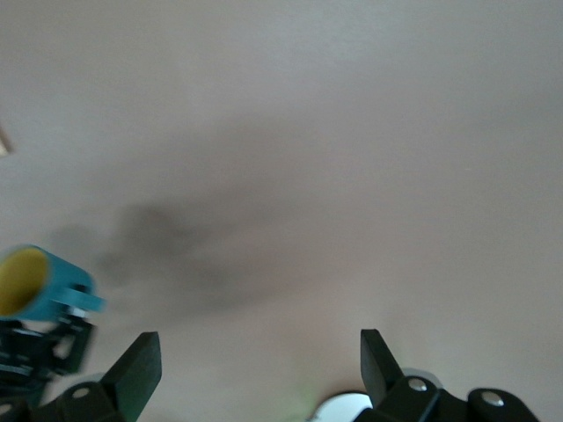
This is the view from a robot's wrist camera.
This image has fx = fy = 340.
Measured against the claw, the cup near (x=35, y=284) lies left.
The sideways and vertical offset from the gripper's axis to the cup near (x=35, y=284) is 26.3 cm to the left and 4.5 cm down.
